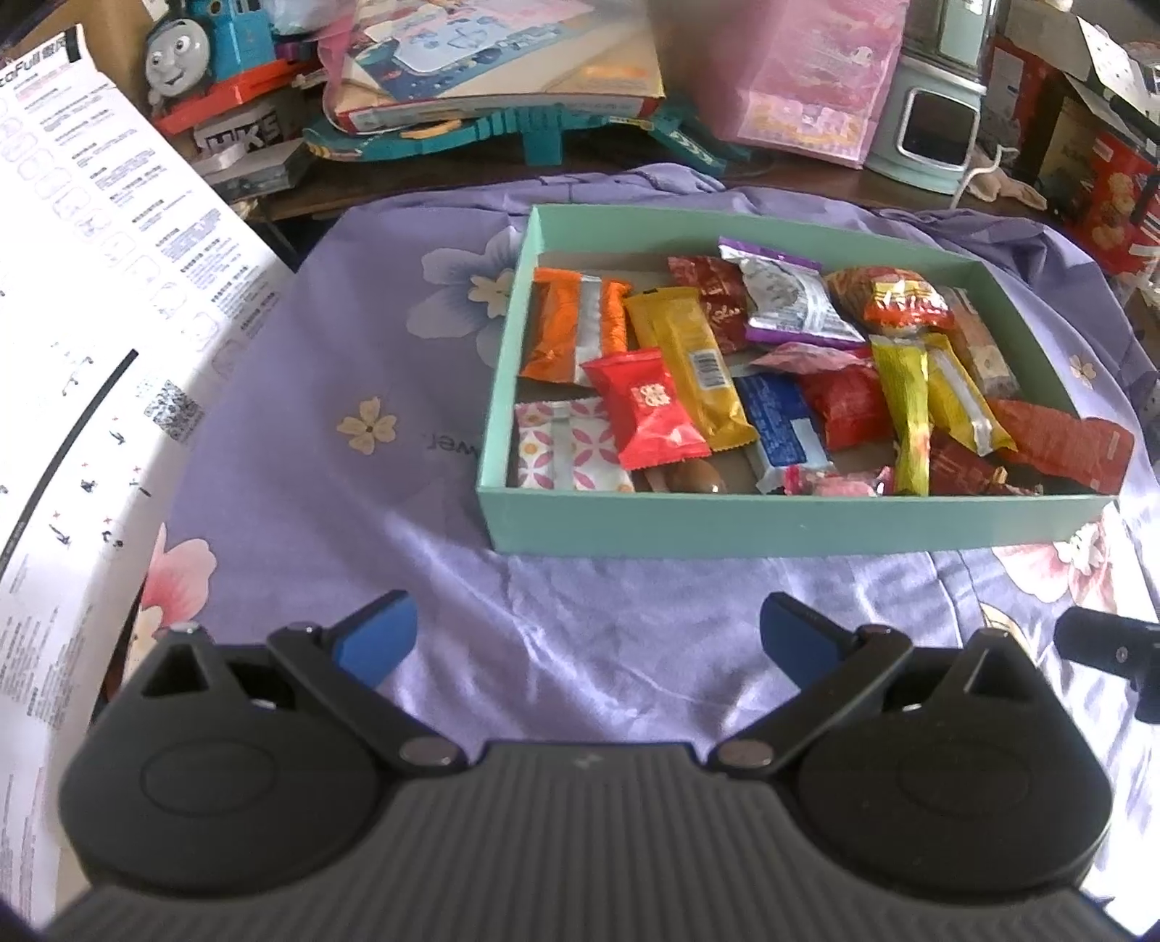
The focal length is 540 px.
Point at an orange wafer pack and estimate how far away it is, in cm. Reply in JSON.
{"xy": [581, 325], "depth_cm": 31.9}
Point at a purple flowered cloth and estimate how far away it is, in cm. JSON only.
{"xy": [328, 488], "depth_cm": 27.7}
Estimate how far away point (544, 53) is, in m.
0.403
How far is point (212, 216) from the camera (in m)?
0.428
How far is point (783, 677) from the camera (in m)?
0.222
